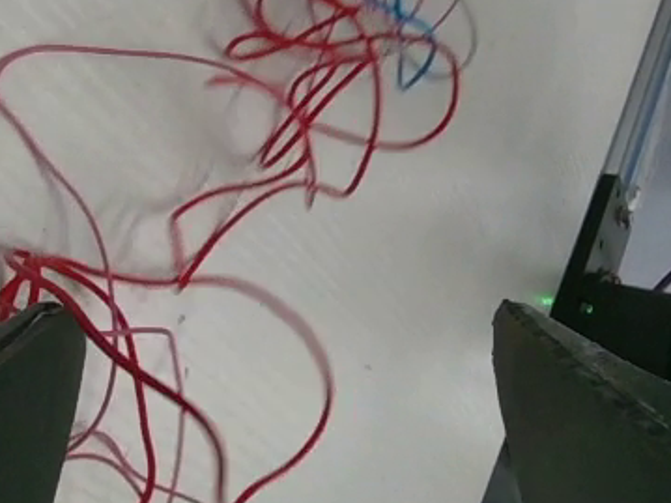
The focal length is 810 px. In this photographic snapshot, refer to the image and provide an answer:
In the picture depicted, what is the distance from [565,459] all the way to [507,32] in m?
0.301

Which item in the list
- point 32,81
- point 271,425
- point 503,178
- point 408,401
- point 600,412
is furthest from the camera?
point 503,178

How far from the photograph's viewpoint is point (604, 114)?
1.693 feet

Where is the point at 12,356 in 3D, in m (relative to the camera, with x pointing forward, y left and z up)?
(0.111, 0.046, -0.015)

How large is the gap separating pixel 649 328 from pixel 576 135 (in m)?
0.122

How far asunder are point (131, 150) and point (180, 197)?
0.86 inches

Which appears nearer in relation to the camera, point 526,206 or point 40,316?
point 40,316

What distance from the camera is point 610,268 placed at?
1.826 feet

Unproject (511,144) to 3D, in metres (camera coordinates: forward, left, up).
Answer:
(0.402, -0.086, 0.053)

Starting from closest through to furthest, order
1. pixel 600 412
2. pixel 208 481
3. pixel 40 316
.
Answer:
pixel 600 412 → pixel 40 316 → pixel 208 481

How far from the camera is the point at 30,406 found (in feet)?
0.391

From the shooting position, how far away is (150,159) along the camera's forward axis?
209mm

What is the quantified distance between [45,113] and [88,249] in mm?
36

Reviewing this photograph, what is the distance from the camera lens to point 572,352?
11.3 centimetres

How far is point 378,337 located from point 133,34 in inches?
6.65

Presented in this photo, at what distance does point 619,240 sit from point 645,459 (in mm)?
511

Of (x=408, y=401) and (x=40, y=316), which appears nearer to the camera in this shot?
(x=40, y=316)

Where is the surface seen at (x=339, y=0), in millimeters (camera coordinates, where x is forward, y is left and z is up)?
(266, -1, 84)

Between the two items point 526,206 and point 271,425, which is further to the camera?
point 526,206

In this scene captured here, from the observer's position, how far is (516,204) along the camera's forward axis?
0.420 meters

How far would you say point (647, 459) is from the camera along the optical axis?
0.283 feet

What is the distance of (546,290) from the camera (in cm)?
47.9

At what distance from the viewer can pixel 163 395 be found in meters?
0.228
